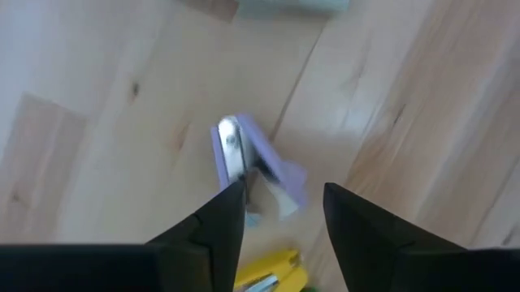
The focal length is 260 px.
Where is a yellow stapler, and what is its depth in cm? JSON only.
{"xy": [275, 274], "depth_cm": 13.4}
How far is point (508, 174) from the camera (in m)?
0.136
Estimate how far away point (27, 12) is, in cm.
13.7
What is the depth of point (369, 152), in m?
0.138
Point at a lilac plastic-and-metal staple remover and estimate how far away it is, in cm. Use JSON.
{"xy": [244, 151], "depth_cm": 13.2}
